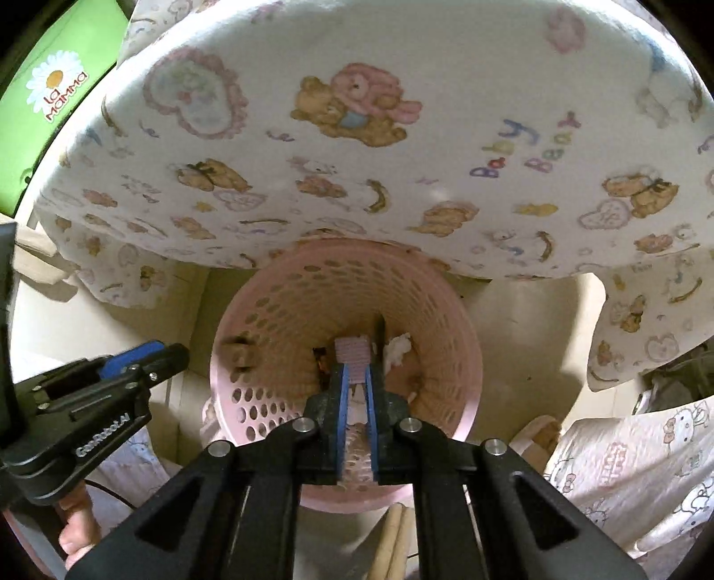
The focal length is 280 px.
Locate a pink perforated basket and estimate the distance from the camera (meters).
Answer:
(276, 312), 0.294 meters

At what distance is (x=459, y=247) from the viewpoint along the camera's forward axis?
0.488 feet

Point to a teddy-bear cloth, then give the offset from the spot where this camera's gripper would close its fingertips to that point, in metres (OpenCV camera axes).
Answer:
[379, 156], offset (0.006, -0.080, -0.054)

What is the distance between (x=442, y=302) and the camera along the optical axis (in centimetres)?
21.8

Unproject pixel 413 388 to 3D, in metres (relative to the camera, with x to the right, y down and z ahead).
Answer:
(0.085, 0.129, 0.384)

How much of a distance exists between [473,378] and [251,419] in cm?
21.8

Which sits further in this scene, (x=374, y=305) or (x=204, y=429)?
(x=204, y=429)

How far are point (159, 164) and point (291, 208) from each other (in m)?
0.07

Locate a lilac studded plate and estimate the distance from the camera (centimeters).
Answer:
(352, 355), 40.4 centimeters

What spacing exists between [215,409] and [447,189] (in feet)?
0.86

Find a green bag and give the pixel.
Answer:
(57, 89)

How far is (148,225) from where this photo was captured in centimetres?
15.3

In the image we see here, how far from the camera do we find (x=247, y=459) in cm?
6.3

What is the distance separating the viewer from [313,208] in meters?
0.13

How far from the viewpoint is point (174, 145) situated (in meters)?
0.07

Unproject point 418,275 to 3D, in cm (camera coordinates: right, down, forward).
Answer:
(5.1, -2.1, 22.3)

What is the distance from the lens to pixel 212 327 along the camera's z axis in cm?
49.3

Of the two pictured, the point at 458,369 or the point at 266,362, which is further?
the point at 266,362

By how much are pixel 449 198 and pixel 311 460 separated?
0.10 m

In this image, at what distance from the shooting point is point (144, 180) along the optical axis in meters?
0.09

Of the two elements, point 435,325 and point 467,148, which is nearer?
point 467,148
